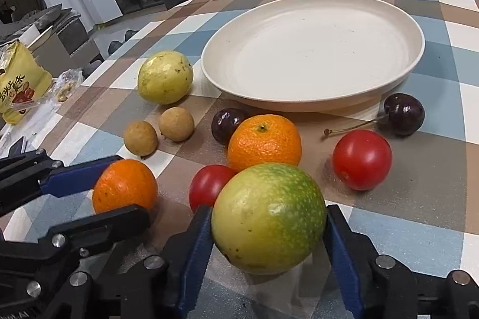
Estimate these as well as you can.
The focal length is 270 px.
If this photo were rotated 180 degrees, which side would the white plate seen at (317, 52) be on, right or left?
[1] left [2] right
[1] left
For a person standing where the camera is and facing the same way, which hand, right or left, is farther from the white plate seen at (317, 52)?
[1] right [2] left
[2] left
